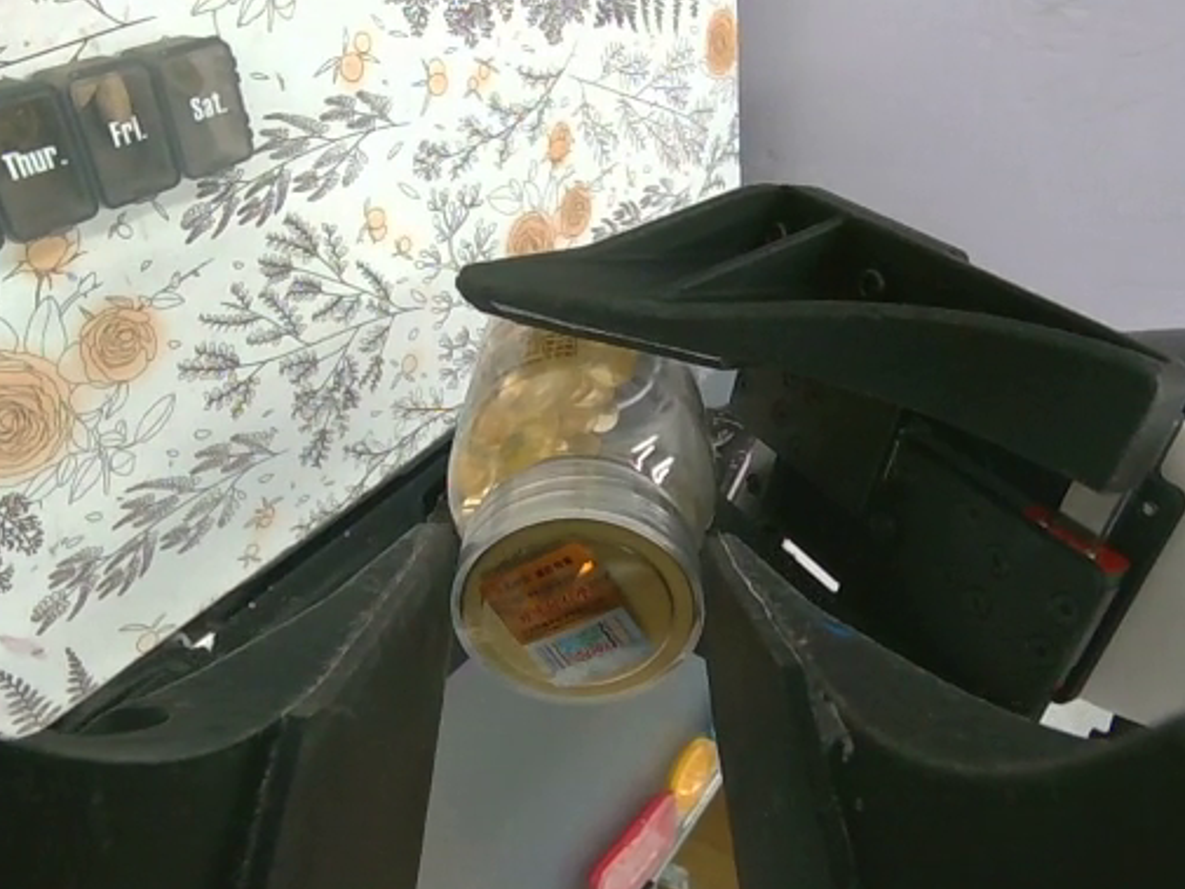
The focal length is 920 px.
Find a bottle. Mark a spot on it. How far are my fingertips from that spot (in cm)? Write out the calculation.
Where the fingertips would meet: pixel (576, 551), depth ≈ 14.9 cm
Bottle: pixel (580, 472), depth ≈ 14.6 cm
Forward = object depth − fingertip depth = 14.6 − 14.9 = -0.3 cm
Right of the fingertips ≈ 0.1 cm
Down from the fingertips ≈ -1.3 cm
Total distance = √(forward² + right² + down²) = √((-0.3)² + 0.1² + (-1.3)²) = 1.3 cm
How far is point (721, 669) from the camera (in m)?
0.126
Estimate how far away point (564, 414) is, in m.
0.158
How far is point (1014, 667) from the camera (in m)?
0.174
